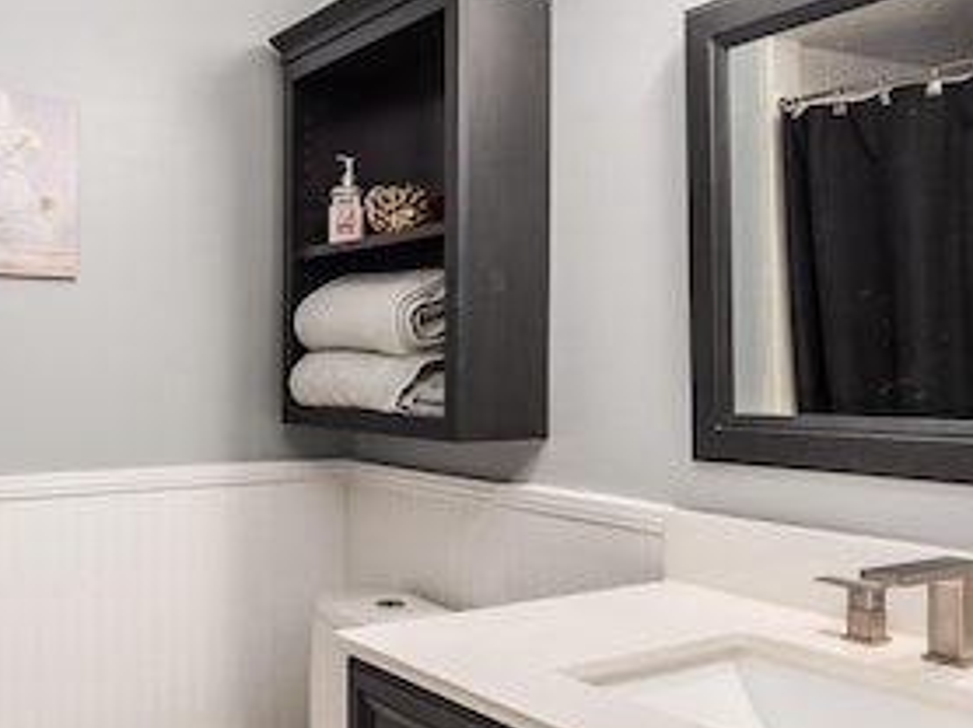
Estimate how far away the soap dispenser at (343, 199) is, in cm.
232.0
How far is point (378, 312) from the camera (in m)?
2.129
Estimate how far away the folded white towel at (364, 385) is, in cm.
213.9
